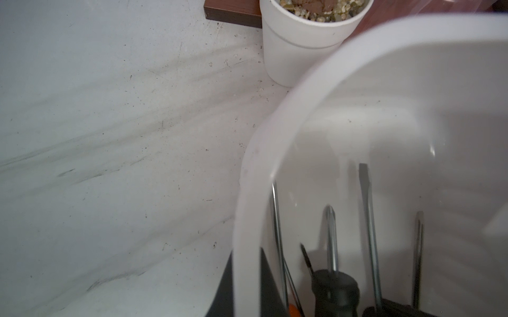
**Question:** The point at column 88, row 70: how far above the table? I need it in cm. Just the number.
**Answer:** 0.0

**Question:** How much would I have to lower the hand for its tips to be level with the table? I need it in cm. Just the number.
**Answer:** 8.3

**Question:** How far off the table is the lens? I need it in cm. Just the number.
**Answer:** 18.9

